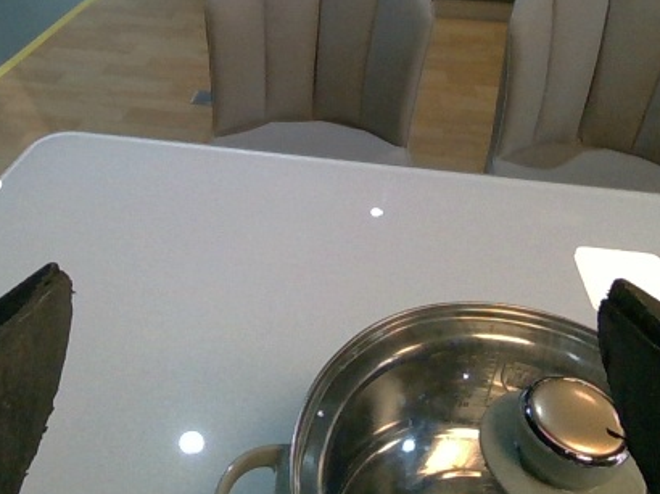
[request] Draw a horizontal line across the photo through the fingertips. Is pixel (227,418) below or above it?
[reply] below
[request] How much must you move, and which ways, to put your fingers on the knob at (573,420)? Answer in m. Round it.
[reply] 0.12 meters to the right, 0.16 meters down, 0.10 meters forward
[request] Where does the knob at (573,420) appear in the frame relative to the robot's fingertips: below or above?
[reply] below
